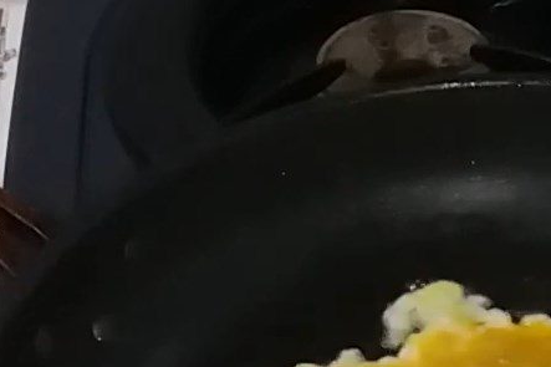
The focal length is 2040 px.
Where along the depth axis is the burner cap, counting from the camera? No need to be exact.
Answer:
That's 65 cm.
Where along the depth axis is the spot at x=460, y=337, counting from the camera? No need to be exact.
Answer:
That's 57 cm.
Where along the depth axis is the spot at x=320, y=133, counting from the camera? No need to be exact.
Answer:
That's 59 cm.
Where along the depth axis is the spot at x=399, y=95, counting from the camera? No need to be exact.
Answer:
That's 59 cm.
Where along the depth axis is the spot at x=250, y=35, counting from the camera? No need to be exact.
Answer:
That's 66 cm.
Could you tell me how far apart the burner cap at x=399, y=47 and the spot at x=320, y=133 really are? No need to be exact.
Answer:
My estimate is 7 cm.
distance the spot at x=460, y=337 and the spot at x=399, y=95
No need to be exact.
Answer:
About 8 cm, straight-line.
